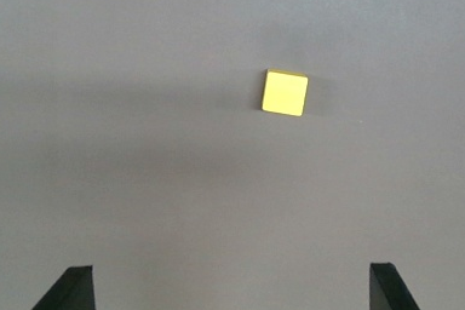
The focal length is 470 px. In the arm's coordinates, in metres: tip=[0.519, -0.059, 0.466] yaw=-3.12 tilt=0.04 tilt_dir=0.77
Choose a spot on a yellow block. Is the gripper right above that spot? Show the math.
Yellow block: pixel (286, 87)
Where the gripper would land: (261, 100)
Error right in the picture ~ 0.030 m
Error up in the picture ~ 0.016 m
Picture right, in the arm's axes = (cos(yaw), sin(yaw)) = (cos(-3.12), sin(-3.12)) = (-1.000, -0.022)
Picture up, in the arm's axes = (-sin(yaw), cos(yaw)) = (0.022, -1.000)
Move = error right * picture right + error up * picture up = 0.030 * (-1.000, -0.022) + 0.016 * (0.022, -1.000) = (-0.030, -0.017) m
New position = tip + move = (0.519, -0.059) + (-0.030, -0.017) = (0.489, -0.076) m
Distance to move = sqrt((-0.030)**2 + (-0.017)**2) = 0.034 m
Lined up (within 0.02 m)? 0.034 >= 0.02, so no
